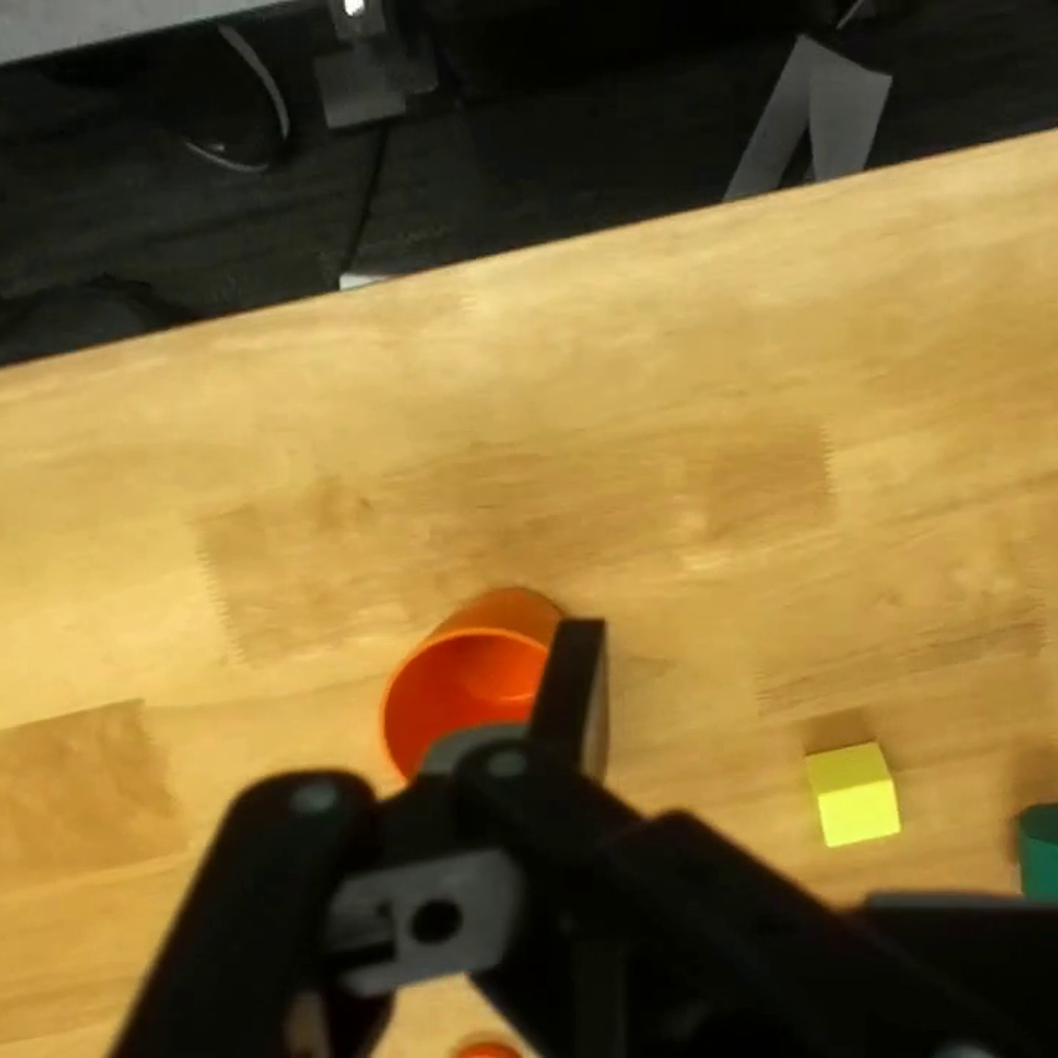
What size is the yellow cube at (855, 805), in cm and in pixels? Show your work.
Physical size ~ 4.0 cm
Edges: (843, 748), (863, 839)
Apparent size = sqrt((863 - 843)**2 + (839 - 748)**2) = 93 px
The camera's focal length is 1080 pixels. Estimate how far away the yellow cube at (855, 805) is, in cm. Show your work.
Depth = focal length * physical size / apparent size = 1080 * 4.0 / 93 = 46.5 cm
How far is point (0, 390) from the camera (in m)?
0.437
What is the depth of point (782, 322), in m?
0.447
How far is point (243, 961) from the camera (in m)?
0.086
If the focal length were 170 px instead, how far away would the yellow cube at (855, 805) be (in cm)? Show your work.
Depth = focal length * physical size / apparent size = 170 * 4.0 / 93 = 7.3 cm
